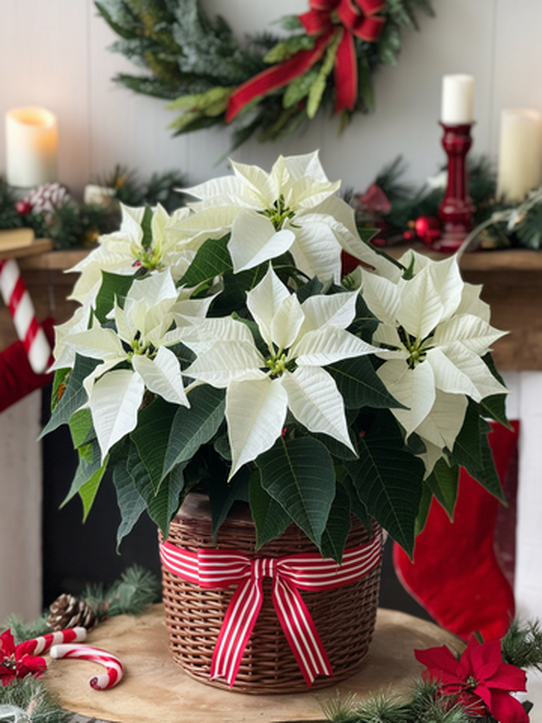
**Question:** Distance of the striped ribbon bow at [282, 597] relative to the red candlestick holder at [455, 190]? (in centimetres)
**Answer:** 86.9 cm.

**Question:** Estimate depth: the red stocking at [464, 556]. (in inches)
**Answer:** 71.8 in.

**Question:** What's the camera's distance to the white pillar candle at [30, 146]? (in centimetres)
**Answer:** 178.5 cm.

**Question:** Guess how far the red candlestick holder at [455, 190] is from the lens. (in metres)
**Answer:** 1.743 m.

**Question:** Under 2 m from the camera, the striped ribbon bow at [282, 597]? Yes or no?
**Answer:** Yes.

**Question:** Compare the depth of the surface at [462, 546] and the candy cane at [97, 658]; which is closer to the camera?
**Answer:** The candy cane at [97, 658].

